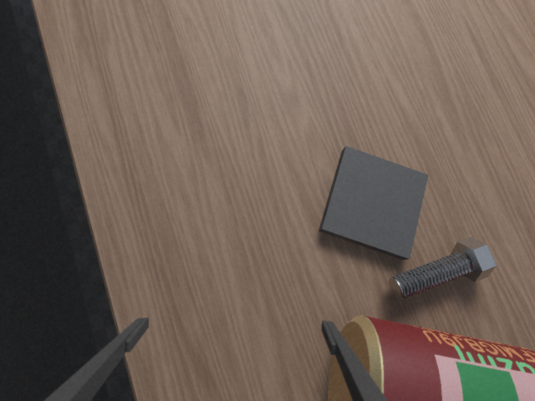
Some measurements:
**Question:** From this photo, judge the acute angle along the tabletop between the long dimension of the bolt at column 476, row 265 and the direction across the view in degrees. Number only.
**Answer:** 19

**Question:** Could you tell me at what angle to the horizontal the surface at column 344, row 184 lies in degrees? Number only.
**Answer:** 0

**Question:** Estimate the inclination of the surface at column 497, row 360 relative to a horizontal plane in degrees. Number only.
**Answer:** 50

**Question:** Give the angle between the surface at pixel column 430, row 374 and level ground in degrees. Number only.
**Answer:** 26

